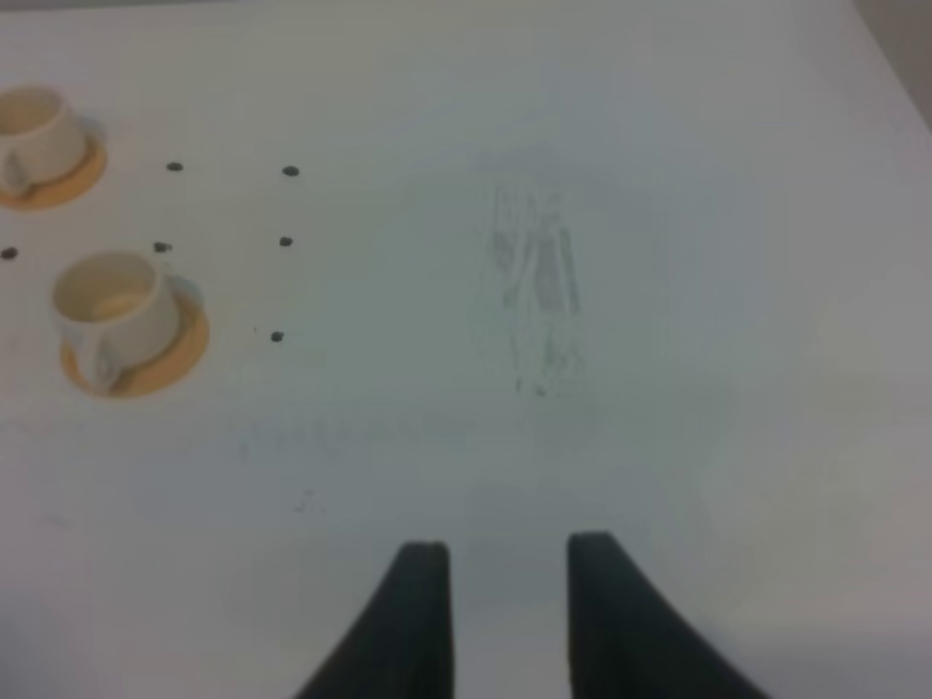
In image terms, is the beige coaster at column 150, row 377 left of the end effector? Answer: yes
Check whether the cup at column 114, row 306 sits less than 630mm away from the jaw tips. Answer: yes
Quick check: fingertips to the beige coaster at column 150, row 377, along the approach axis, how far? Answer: ~30.6cm
